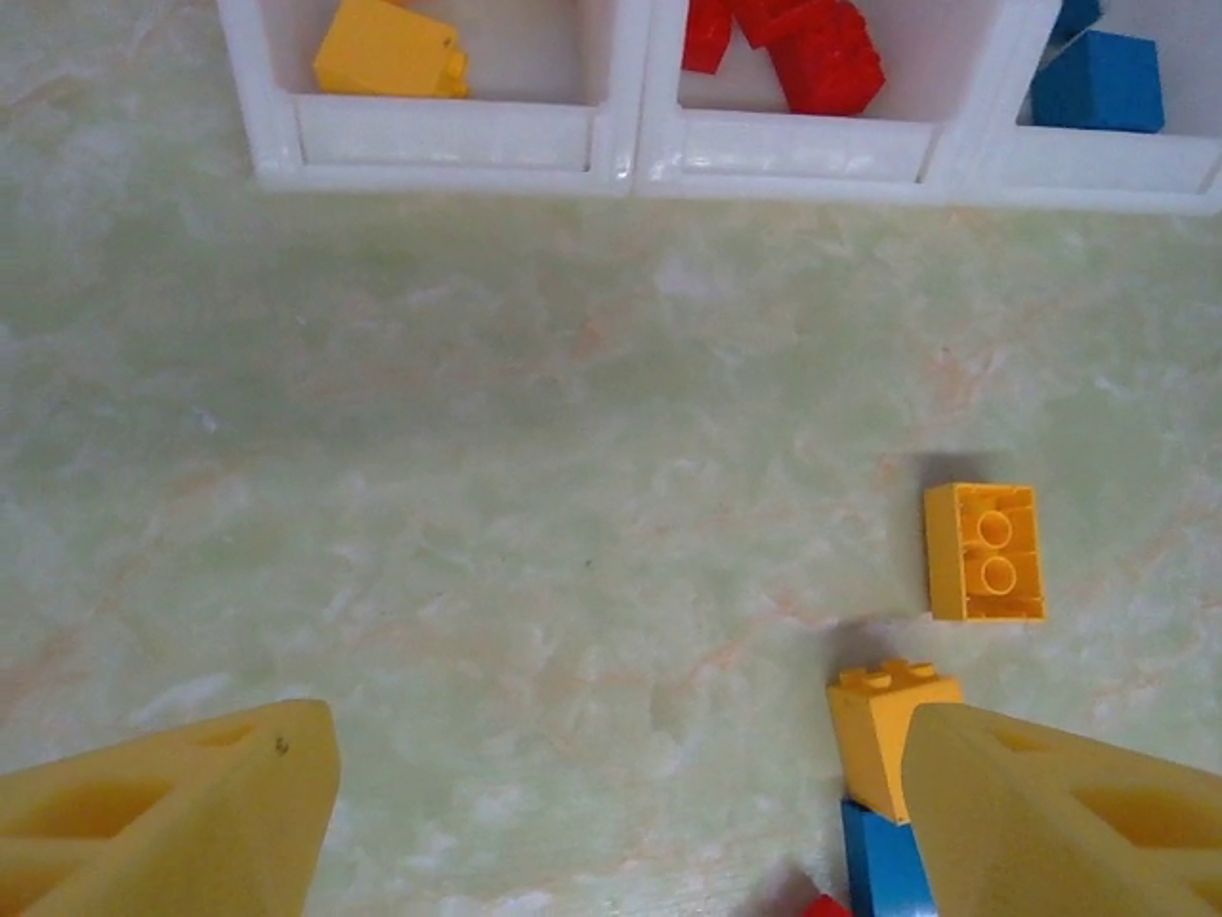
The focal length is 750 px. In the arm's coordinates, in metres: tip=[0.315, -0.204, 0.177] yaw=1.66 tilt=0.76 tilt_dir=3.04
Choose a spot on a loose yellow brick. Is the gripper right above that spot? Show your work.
Loose yellow brick: pixel (986, 553)
Going straight down, the gripper lands at: (533, 657)
Error right in the picture ~ 0.155 m
Error up in the picture ~ 0.038 m
Picture right, in the arm's axes = (cos(yaw), sin(yaw)) = (cos(1.66), sin(1.66)) = (-0.089, 0.996)
Picture up, in the arm's axes = (-sin(yaw), cos(yaw)) = (-0.996, -0.089)
Move = error right * picture right + error up * picture up = 0.155 * (-0.089, 0.996) + 0.038 * (-0.996, -0.089) = (-0.052, 0.151) m
Target = tip + move = (0.315, -0.204) + (-0.052, 0.151) = (0.263, -0.053) m
Distance to move = sqrt((-0.052)**2 + 0.151**2) = 0.160 m
Lined up (within 0.02 m)? 0.160 >= 0.02, so no
